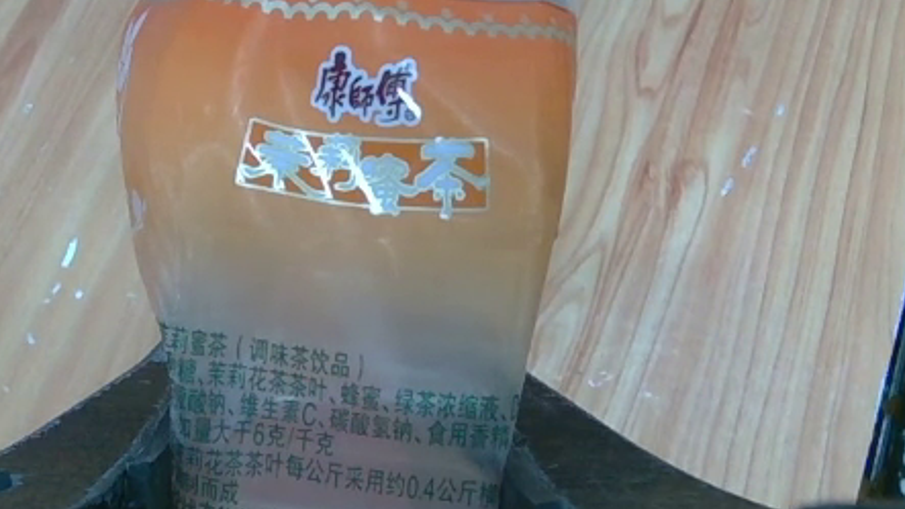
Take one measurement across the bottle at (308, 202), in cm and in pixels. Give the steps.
Physical size ~ 4.1 cm
Endpoints: (129, 202), (560, 202)
Apparent size = 560 - 129 = 431 px
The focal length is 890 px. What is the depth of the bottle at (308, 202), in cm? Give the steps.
Distance from the camera = focal length * physical size / apparent size = 890 * 4.1 / 431 = 8.5 cm
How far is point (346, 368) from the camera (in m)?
0.079
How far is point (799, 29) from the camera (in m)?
0.243
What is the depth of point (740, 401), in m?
0.210
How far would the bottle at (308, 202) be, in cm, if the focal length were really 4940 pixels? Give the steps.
Distance from the camera = focal length * physical size / apparent size = 4940 * 4.1 / 431 = 47.0 cm
